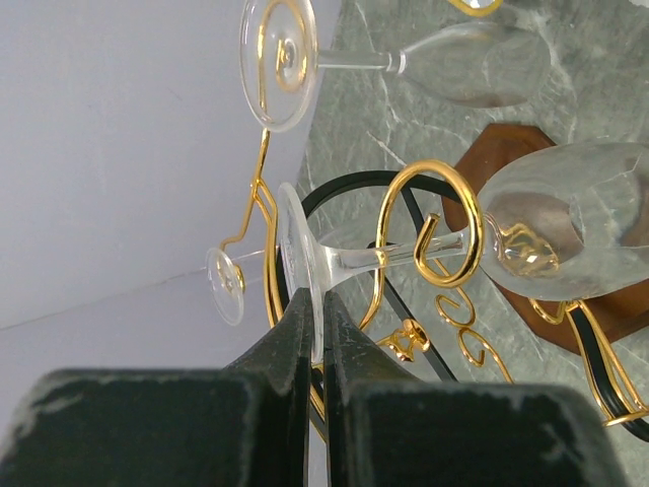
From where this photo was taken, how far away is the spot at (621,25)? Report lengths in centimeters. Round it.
29
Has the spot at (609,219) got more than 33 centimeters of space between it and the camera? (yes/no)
no
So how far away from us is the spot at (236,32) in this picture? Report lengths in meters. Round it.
0.47
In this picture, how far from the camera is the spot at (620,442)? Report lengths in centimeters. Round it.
36
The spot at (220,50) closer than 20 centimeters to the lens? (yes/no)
no
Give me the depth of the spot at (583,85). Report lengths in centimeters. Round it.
32
